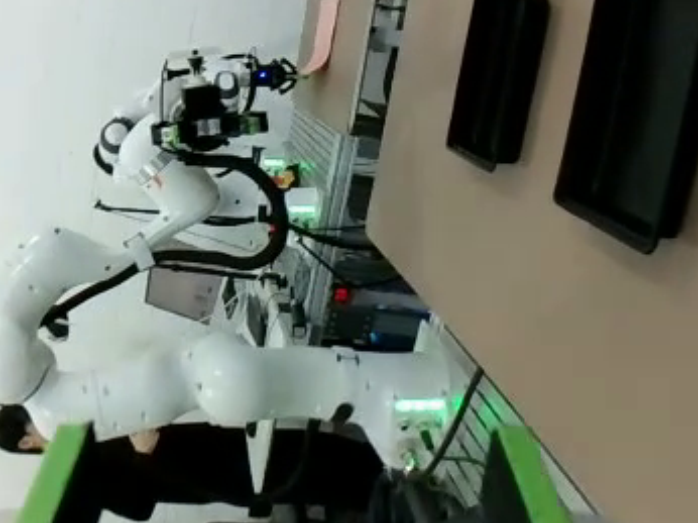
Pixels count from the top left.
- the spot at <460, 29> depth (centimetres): 86.8
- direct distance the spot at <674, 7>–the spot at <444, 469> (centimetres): 76.4
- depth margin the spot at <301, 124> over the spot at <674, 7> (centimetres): 225.9
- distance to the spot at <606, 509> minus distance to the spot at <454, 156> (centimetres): -37.1
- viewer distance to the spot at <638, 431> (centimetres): 46.4
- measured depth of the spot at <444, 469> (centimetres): 104.1
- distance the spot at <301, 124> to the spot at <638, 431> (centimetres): 237.6
